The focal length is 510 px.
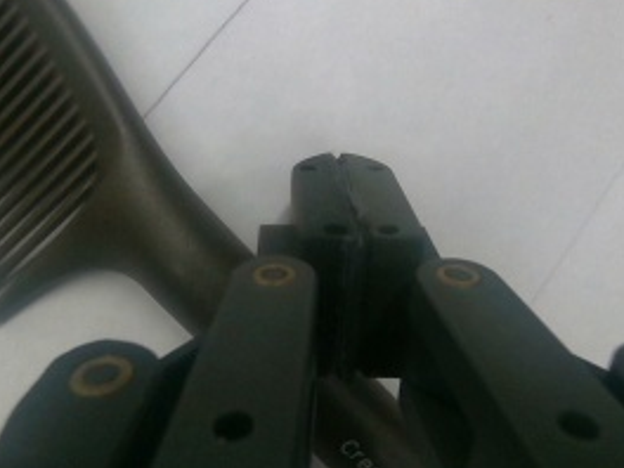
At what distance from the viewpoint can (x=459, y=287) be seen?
0.243ft

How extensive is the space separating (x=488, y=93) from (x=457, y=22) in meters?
0.02

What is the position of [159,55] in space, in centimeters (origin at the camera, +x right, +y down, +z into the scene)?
(-3.1, -3.6, 10.4)

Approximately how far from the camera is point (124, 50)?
103 mm

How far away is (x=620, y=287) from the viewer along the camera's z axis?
0.409 feet

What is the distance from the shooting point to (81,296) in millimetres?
99

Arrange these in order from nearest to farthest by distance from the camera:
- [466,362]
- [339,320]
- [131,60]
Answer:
[466,362], [339,320], [131,60]

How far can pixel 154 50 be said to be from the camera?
10.4cm

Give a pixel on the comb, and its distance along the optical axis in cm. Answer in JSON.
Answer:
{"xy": [50, 178], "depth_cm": 8.5}

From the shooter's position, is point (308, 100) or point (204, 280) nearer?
point (204, 280)

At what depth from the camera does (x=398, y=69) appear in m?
0.12

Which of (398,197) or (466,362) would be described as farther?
(398,197)

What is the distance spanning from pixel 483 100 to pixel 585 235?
0.04 m

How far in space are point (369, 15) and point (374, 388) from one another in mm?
79

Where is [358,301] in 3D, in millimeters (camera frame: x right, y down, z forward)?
(7, 11, 81)

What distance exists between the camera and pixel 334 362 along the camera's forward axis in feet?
0.27

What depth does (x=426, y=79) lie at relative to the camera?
0.12 meters

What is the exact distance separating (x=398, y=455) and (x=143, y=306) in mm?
56
